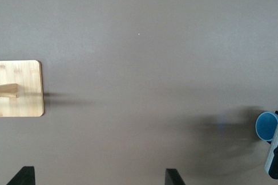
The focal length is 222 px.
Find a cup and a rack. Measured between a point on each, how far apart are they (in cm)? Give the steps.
Cup: pixel (267, 126), depth: about 58.4 cm
Rack: pixel (15, 89), depth: about 60.6 cm
Offset in the image plane: about 68.7 cm
Depth offset = 60.6 - 58.4 = 2.2 cm
Total distance = sqrt(offset in the image plane^2 + depth offset^2) = sqrt(68.7^2 + 2.2^2) = 68.7 cm
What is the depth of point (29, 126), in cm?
64.5
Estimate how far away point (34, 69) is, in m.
0.61
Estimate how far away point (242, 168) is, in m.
0.64
